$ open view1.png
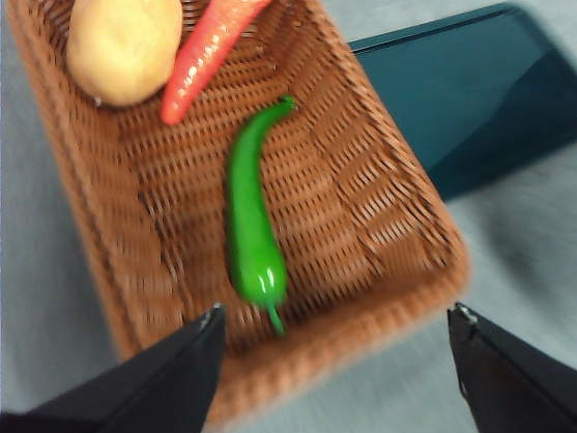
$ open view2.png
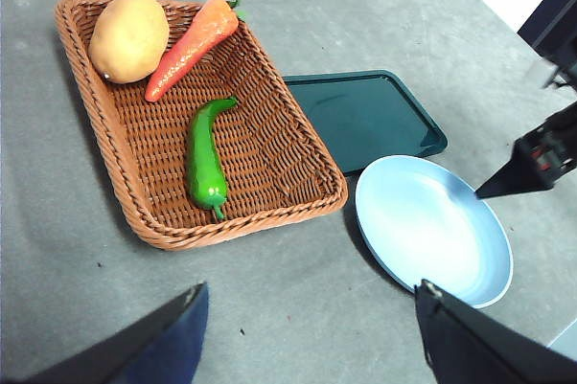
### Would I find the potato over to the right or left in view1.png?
Left

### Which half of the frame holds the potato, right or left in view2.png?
Left

